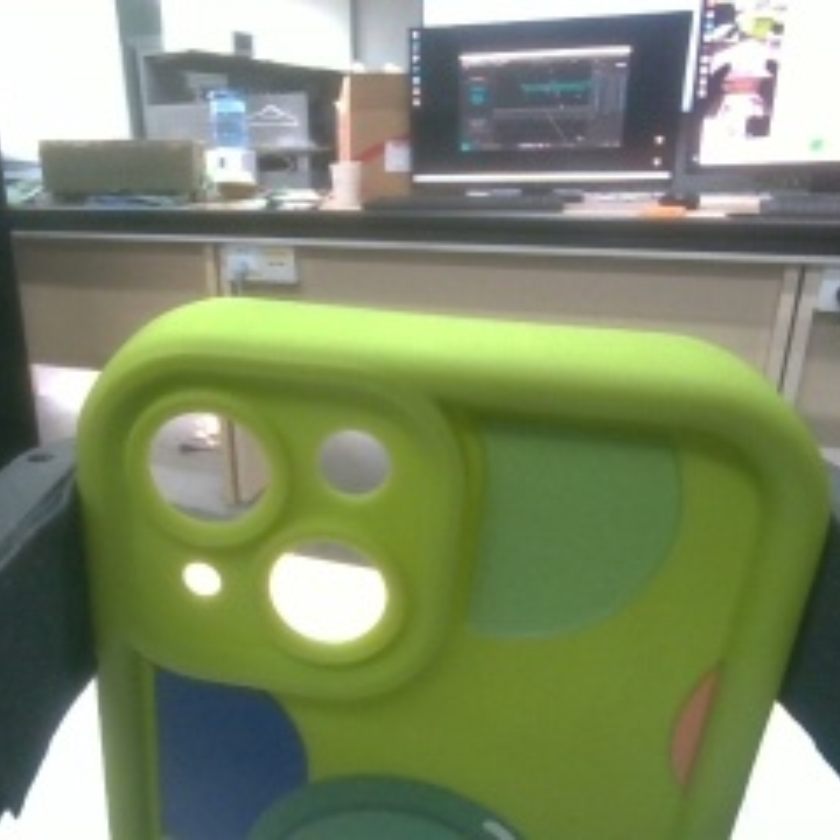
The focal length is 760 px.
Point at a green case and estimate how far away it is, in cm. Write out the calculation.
Location: (449, 642)
Edges: (92, 568), (813, 568)
Span in the image = 813 - 92 = 721 px
Real span ≈ 7.7 cm
Depth = focal length * real span / span in the image = 760 * 7.7 / 721 = 8.1 cm
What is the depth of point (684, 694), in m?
0.083
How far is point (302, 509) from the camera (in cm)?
8.1
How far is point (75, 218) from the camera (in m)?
1.266
